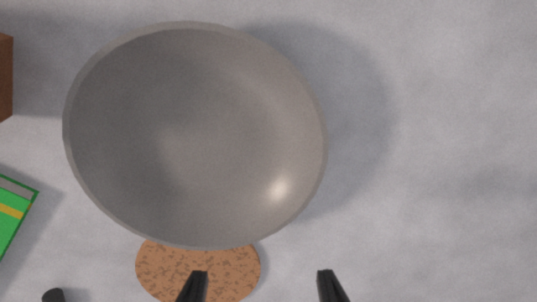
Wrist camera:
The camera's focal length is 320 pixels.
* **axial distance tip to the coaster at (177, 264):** 3 inches
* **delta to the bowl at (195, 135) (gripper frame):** left by 1 inch, then up by 1 inch, then forward by 3 inches
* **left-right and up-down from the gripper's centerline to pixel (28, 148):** left by 5 inches, then up by 1 inch
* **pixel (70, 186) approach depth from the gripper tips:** 3 inches
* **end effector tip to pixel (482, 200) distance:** 7 inches
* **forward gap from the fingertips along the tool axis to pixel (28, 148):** 3 inches
